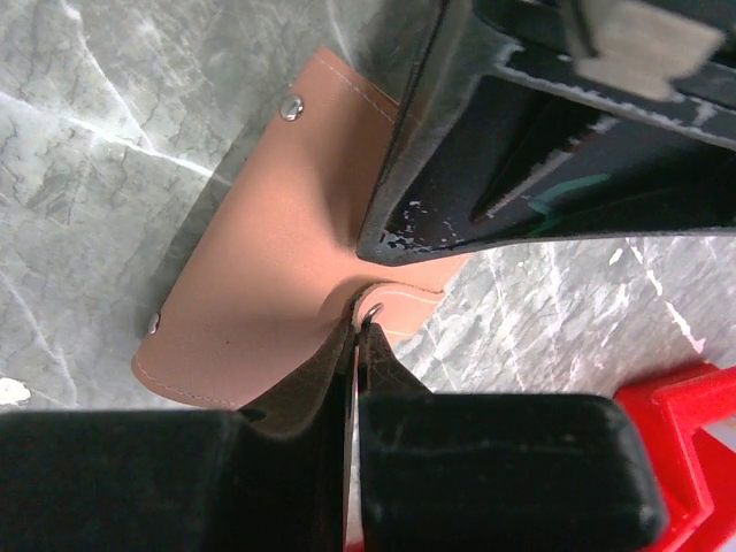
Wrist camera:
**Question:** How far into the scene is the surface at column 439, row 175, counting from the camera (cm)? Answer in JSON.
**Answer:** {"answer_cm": 9.5}

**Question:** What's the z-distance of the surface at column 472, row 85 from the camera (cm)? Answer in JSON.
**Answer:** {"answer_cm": 6.1}

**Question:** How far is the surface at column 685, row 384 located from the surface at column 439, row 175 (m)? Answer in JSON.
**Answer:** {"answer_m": 0.271}

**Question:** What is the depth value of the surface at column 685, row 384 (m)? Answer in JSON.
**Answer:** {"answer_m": 0.278}

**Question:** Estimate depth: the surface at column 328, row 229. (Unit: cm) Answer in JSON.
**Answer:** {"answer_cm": 12.8}

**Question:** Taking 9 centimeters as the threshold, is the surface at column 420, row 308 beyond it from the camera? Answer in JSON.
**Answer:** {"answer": true}

